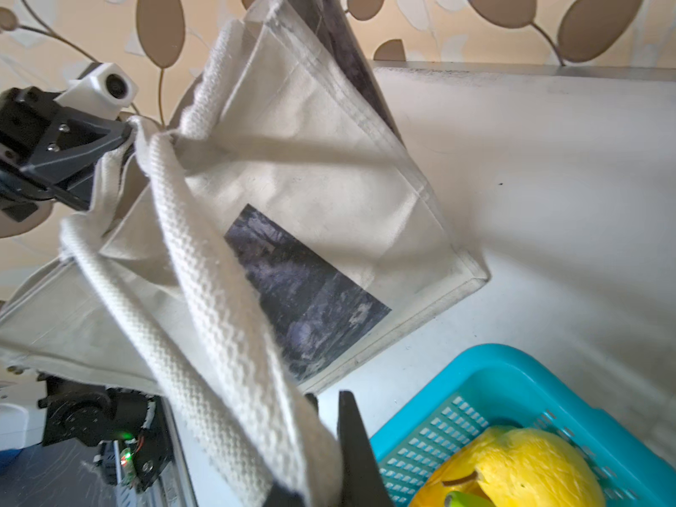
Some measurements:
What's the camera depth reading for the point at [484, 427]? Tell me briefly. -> Depth: 9.9 inches.
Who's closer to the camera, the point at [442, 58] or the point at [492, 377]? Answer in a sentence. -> The point at [492, 377] sits closer.
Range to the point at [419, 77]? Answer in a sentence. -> It's about 20.1 inches away.
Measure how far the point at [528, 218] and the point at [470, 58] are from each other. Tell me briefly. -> Straight line: 12.3 inches.
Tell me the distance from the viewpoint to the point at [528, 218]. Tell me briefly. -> About 12.7 inches.
